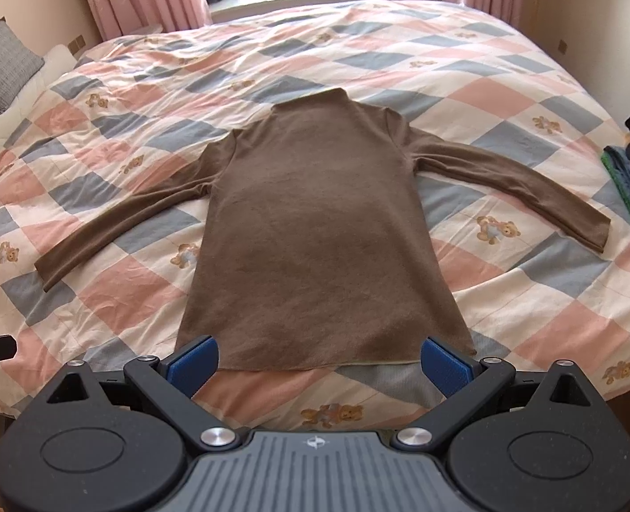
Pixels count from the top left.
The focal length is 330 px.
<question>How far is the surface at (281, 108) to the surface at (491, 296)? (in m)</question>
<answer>Straight line: 0.588 m.</answer>
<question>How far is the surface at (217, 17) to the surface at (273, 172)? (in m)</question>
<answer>Straight line: 1.768 m.</answer>
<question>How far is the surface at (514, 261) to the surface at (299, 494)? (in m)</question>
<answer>Straight line: 0.506 m.</answer>
